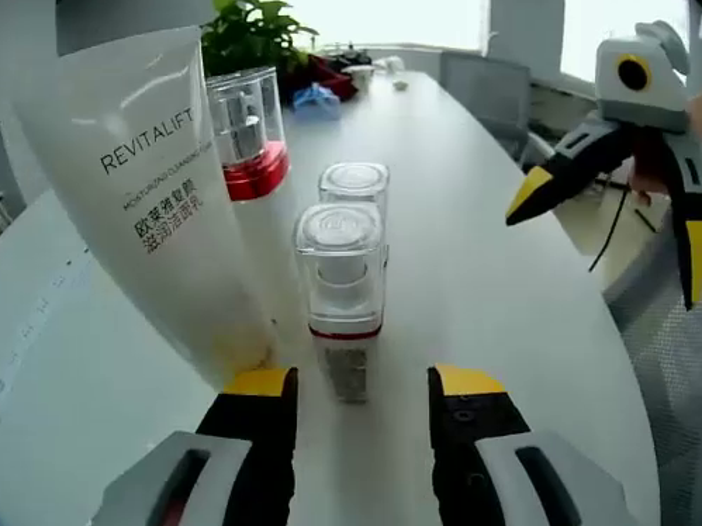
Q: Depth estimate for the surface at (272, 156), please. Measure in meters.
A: 0.115 meters
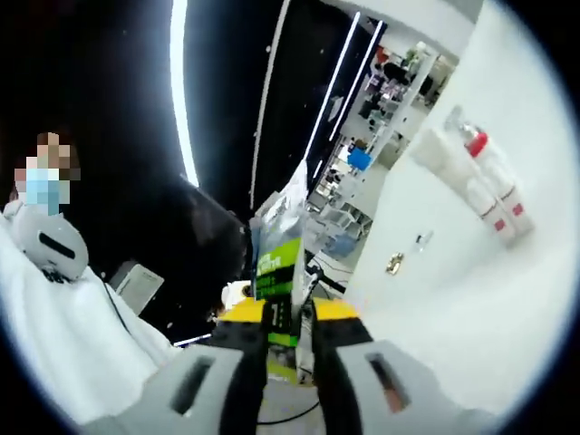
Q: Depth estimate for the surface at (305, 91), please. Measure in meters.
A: 3.457 meters
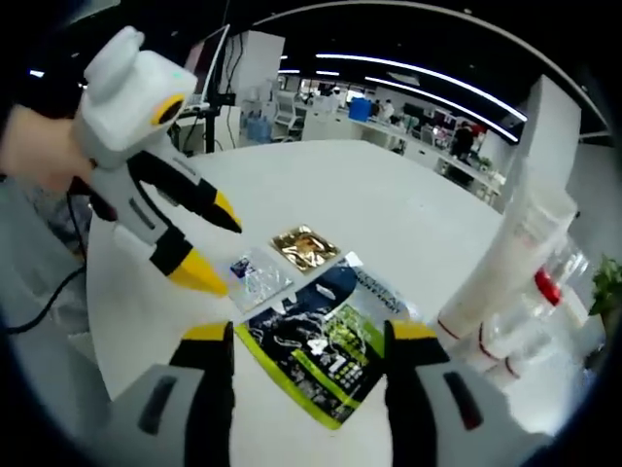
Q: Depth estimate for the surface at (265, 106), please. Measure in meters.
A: 3.248 meters
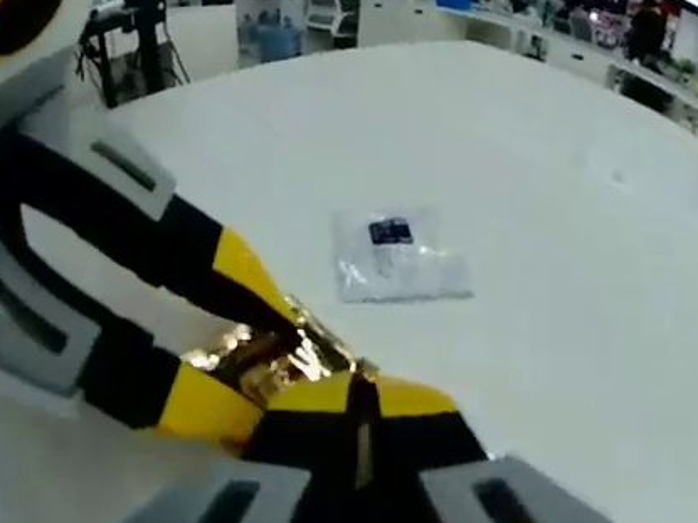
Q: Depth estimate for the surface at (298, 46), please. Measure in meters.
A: 2.910 meters
